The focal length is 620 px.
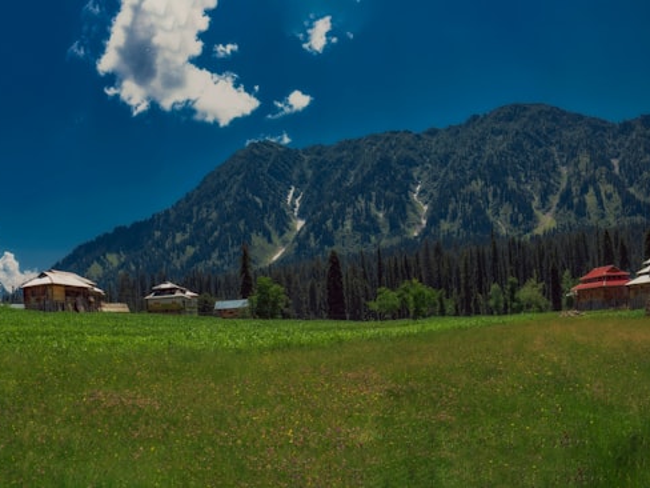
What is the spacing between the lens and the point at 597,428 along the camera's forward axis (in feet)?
57.7

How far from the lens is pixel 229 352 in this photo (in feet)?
97.1

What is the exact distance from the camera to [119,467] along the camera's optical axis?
14137mm

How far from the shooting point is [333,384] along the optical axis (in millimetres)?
22509

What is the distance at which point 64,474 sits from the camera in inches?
531

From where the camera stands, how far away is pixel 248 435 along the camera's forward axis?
1679 centimetres

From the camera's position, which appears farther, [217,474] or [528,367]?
[528,367]

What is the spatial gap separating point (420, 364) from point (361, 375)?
2.89 meters

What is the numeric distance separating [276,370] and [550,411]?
10.1 m

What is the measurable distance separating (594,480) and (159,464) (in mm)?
9893

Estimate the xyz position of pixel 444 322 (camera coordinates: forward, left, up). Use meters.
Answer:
(77.65, -13.91, -9.39)

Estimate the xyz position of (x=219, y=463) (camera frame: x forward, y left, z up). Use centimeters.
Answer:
(1485, 260, -530)

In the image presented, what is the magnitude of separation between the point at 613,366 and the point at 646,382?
3.00m

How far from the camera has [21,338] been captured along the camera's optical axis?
3559cm

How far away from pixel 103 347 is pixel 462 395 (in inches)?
709

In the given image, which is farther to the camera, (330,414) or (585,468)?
(330,414)

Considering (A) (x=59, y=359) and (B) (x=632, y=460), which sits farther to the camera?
(A) (x=59, y=359)

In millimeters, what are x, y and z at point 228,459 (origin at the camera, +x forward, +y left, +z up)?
(15116, 2414, -5287)

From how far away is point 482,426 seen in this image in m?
18.1

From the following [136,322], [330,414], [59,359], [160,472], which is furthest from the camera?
[136,322]

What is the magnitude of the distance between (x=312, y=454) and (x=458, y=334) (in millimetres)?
28037

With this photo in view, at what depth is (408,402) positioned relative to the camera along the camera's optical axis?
2031cm

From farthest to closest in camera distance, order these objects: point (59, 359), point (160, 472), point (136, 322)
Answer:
point (136, 322) > point (59, 359) > point (160, 472)
